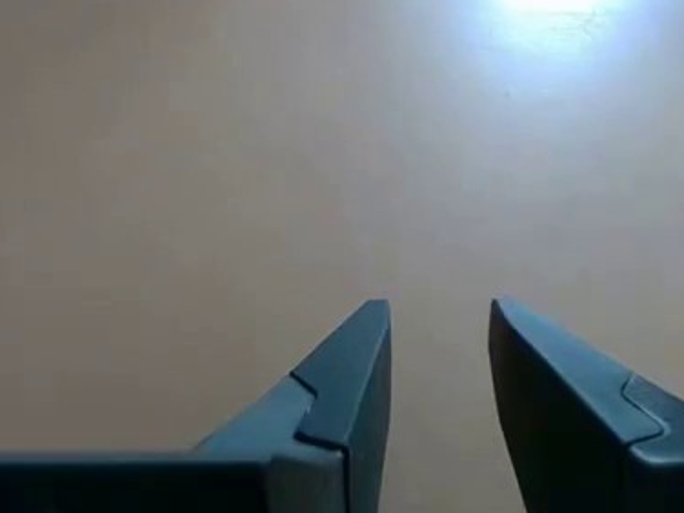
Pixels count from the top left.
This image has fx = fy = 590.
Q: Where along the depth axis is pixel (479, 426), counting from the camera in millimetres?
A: Around 146 mm.
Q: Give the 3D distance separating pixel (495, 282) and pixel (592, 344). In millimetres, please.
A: Around 33 mm.
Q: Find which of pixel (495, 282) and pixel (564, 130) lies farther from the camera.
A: Pixel (564, 130).
